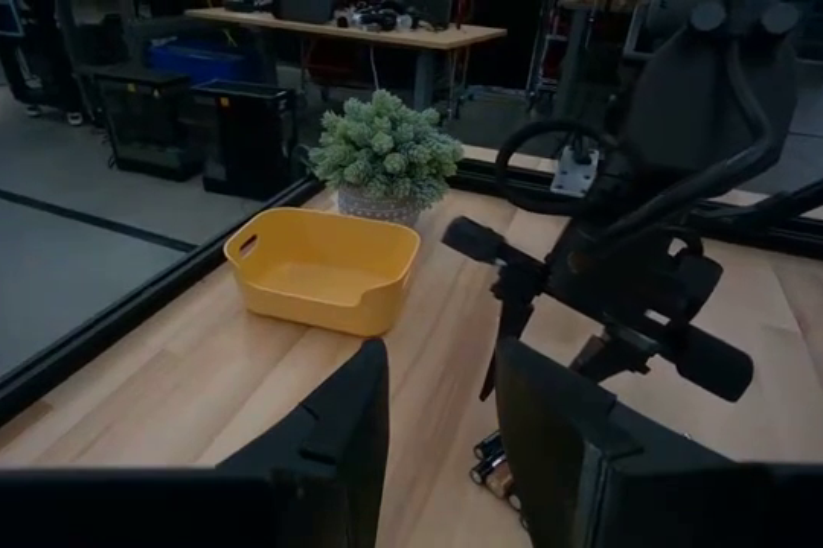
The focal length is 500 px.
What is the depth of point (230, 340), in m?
0.40
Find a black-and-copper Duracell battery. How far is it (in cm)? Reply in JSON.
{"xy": [488, 446], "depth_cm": 31.5}
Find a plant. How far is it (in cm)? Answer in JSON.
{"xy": [387, 157], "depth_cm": 46.9}
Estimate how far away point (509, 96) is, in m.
4.05
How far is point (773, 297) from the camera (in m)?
0.48
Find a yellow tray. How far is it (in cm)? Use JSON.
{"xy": [322, 264], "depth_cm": 48.4}
